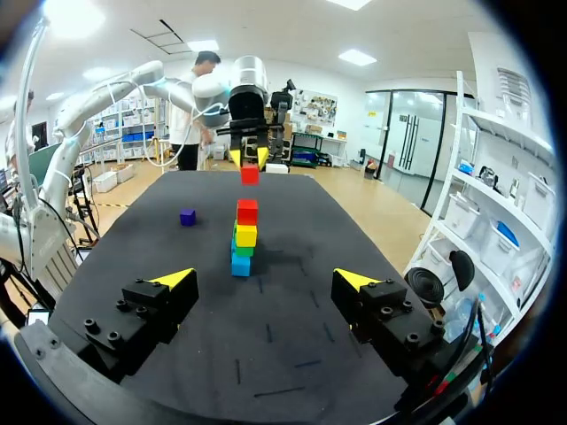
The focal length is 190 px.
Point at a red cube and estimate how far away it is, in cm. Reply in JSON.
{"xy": [246, 212], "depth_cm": 27.8}
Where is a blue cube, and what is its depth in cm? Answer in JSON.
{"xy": [241, 263], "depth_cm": 29.4}
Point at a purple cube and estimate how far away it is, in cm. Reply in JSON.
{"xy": [188, 214], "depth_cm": 40.7}
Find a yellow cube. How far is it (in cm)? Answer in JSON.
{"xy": [246, 234], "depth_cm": 28.0}
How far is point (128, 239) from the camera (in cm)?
33.1
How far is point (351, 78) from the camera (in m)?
3.799
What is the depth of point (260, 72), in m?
0.372
